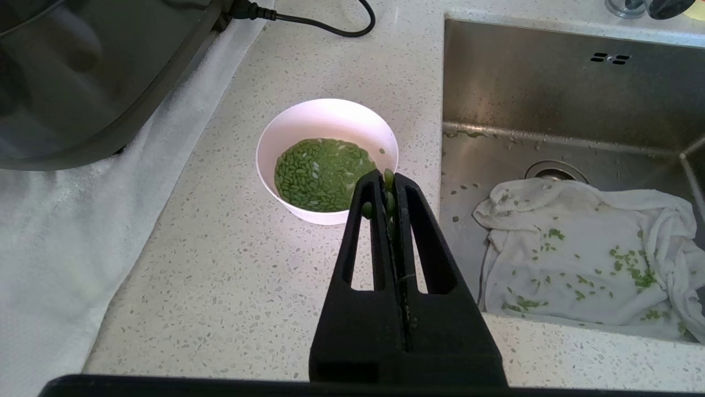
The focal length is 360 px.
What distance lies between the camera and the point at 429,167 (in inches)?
13.55

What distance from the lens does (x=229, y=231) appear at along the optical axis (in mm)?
310

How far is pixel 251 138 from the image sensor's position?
36.1 centimetres

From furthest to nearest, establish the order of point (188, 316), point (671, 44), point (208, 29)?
1. point (671, 44)
2. point (208, 29)
3. point (188, 316)

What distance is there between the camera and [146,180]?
1.068 ft

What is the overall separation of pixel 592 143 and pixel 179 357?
0.68 m

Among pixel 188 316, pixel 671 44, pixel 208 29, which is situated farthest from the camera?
pixel 671 44

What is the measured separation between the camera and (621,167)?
59.6cm

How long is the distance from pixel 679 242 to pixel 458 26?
1.487 feet

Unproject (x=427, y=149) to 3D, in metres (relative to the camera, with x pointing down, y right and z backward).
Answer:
(-0.049, 0.074, -0.355)

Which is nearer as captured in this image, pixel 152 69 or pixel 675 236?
pixel 152 69

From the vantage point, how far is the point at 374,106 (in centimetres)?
38.4

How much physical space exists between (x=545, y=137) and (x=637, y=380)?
45.2 centimetres

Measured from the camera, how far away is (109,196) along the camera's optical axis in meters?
0.31

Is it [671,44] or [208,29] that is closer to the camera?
[208,29]

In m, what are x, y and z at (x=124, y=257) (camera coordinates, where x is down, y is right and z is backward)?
(0.048, -0.188, -0.293)

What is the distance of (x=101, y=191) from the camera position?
0.31m

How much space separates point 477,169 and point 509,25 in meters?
0.22

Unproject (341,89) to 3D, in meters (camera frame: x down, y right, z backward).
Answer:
(-0.121, -0.012, -0.396)

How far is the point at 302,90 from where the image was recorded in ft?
1.30

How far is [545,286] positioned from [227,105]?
1.532 feet

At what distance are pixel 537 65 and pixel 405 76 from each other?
0.24 m

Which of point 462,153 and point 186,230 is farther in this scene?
point 462,153
